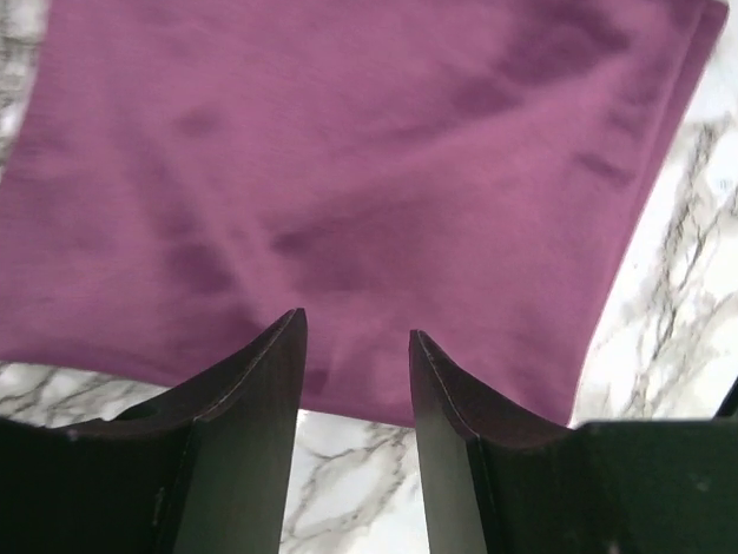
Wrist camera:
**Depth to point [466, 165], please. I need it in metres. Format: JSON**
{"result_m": 0.198}

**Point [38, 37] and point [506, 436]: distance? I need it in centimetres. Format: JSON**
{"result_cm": 18.8}

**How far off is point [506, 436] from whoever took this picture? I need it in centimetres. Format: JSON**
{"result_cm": 6.7}

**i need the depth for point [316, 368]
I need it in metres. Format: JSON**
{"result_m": 0.193}

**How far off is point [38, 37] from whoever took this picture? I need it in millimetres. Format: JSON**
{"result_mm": 154}

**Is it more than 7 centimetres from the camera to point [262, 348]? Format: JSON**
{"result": true}

